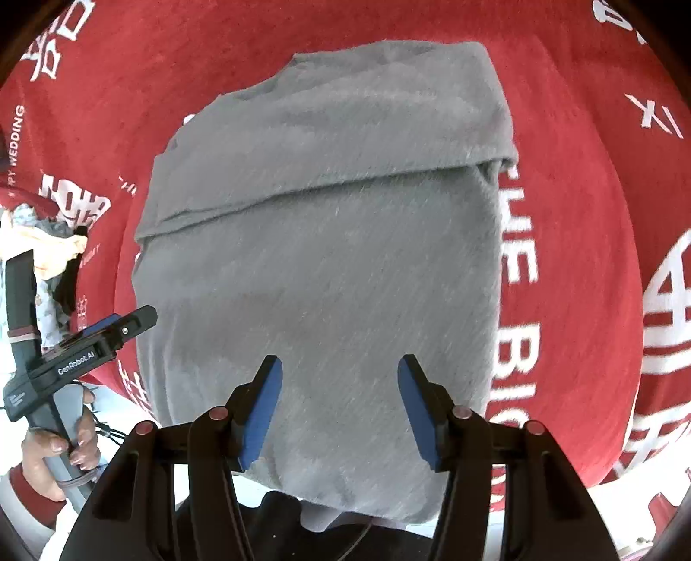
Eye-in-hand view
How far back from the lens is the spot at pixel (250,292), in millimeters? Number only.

194

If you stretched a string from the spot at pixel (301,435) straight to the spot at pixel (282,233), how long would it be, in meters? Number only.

0.149

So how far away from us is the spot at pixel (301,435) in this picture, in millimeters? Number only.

171

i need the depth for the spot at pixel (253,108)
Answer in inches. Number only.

9.0

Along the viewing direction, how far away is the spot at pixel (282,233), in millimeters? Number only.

187

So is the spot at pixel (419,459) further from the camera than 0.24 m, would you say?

no

